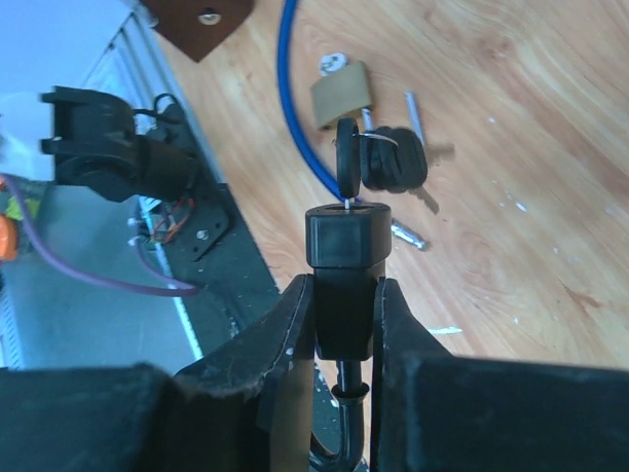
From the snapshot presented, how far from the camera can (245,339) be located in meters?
0.092

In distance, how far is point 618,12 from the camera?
0.274 meters

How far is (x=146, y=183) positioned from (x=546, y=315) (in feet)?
1.258

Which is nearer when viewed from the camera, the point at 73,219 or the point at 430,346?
the point at 430,346

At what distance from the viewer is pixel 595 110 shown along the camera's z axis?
275 millimetres

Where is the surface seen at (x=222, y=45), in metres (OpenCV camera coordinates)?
(-0.106, -0.221, 0.524)

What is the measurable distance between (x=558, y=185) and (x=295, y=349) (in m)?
0.264

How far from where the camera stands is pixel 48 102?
39.6 centimetres

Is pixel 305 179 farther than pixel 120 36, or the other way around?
pixel 120 36

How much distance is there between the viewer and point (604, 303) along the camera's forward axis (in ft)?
0.843

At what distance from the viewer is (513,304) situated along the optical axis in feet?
0.952

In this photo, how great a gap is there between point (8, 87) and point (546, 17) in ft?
2.314

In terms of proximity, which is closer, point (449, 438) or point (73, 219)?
point (449, 438)

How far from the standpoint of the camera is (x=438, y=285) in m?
0.325

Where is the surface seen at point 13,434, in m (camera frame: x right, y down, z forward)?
(-0.021, 0.014, 0.033)

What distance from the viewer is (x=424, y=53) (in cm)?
36.0

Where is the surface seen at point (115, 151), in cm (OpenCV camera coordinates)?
(-17.5, -7.5, 40.8)

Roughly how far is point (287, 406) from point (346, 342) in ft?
0.210

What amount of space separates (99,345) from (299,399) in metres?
0.576

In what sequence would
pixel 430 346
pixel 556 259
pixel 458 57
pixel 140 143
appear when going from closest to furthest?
pixel 430 346
pixel 556 259
pixel 458 57
pixel 140 143

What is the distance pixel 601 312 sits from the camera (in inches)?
10.13

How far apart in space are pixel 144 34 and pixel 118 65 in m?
0.064

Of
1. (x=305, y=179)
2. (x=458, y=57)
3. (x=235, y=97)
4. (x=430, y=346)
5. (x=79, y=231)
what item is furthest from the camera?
(x=79, y=231)
